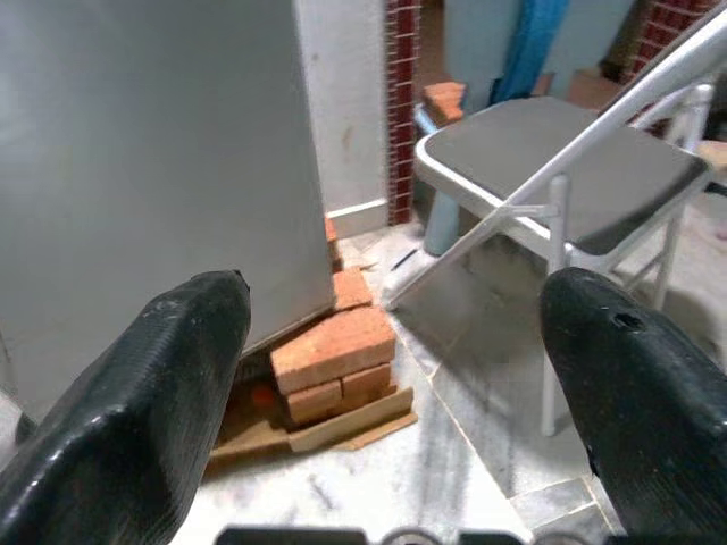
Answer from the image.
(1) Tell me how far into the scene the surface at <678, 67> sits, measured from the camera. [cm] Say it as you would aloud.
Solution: Forty-five centimetres
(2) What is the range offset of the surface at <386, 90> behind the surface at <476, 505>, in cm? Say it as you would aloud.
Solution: Twenty-four centimetres
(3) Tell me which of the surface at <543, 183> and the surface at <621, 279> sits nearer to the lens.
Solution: The surface at <543, 183>
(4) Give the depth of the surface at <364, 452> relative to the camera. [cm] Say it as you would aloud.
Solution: Eighty-five centimetres
